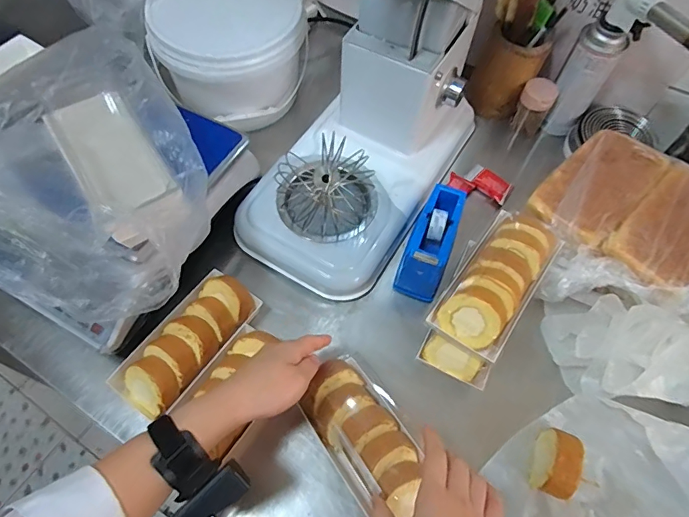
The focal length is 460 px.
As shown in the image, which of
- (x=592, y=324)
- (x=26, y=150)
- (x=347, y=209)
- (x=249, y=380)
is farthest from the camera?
(x=347, y=209)

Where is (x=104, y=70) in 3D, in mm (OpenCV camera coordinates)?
(-291, -226, 539)

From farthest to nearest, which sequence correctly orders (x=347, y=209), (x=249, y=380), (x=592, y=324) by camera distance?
1. (x=347, y=209)
2. (x=592, y=324)
3. (x=249, y=380)

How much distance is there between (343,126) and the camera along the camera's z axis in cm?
71.9

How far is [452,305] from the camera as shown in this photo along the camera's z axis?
511mm

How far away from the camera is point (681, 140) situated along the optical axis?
69.1 cm

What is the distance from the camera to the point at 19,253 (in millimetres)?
437

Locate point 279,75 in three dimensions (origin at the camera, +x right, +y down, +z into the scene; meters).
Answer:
(-0.102, -0.279, 0.699)

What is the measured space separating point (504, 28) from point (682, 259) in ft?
1.321

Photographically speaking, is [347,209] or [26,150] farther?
[347,209]

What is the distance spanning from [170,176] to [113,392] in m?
0.275

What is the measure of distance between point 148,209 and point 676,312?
59.6cm

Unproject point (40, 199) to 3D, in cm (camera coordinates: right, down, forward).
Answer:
(-31.4, -6.0, 45.3)

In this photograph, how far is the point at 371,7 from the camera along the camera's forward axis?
56.8cm

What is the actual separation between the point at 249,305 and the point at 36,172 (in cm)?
27.5

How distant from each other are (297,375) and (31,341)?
389 millimetres

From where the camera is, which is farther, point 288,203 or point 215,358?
point 288,203

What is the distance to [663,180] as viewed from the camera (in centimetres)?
61.6

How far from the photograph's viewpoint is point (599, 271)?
0.557m

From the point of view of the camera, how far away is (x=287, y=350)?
0.431m

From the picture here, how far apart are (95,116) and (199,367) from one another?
1.071 feet

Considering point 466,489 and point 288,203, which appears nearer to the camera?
point 466,489

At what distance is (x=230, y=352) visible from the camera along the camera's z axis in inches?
21.42
